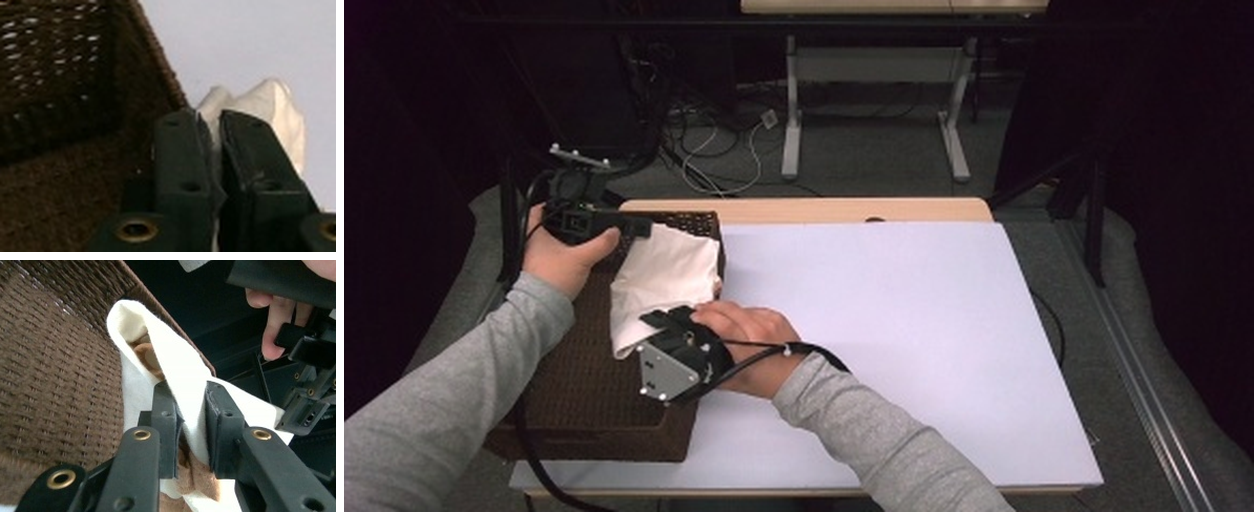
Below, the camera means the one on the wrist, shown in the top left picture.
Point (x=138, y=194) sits 0.094 m from the camera.
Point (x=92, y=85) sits 0.359 m from the camera.
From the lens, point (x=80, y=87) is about 0.356 m away.
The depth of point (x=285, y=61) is 0.421 m.
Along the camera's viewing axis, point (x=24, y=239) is 0.311 m out.
